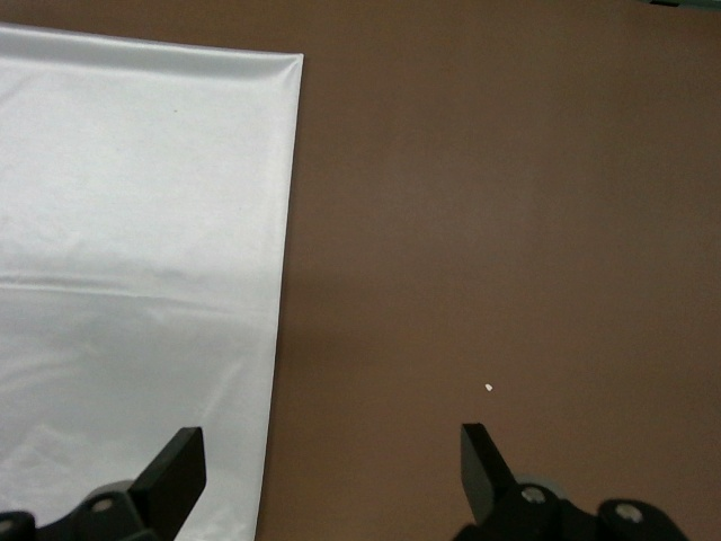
estimated depth of the surface at (567, 510) (centimeters): 10.2
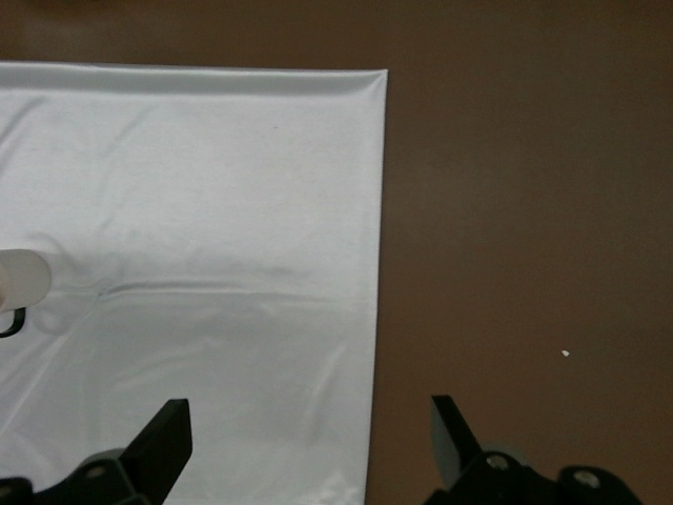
estimated depth of the mug at (22, 276) (centimeters): 55.7
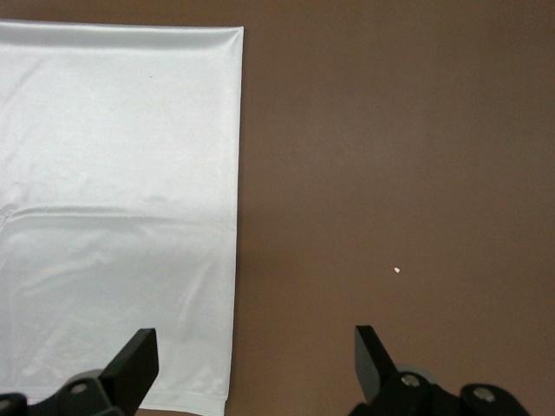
estimated depth of the creased white cloth at (112, 173) (centimeters): 59.6
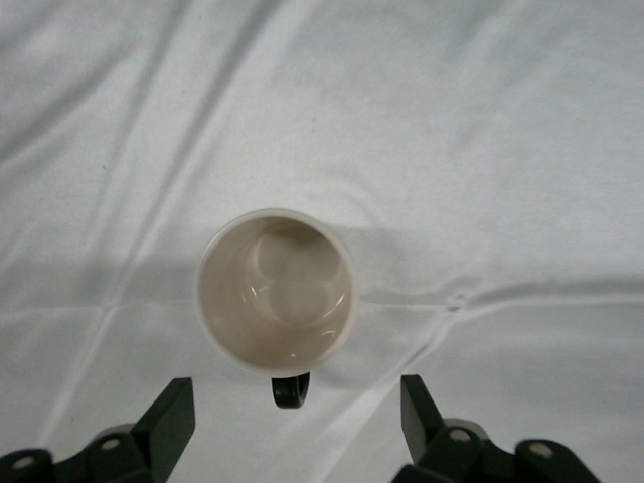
estimated depth of the mug at (277, 294) (centimeters): 30.1
